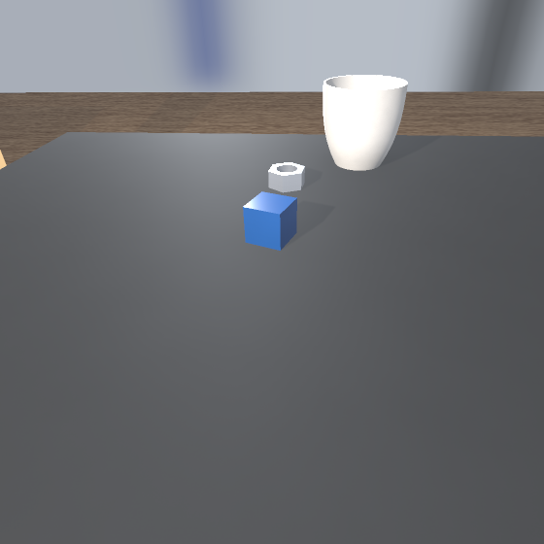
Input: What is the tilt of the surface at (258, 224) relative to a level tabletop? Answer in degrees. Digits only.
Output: 90
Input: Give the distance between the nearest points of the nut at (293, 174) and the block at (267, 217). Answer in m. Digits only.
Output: 0.080
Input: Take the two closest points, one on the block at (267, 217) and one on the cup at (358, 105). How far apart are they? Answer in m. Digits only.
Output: 0.161
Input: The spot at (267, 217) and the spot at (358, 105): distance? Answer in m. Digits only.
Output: 0.202
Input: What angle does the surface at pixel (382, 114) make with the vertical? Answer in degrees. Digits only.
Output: 3
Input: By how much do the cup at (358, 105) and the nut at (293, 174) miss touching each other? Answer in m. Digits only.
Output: 0.057
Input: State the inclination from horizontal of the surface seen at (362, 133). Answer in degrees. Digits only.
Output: 81
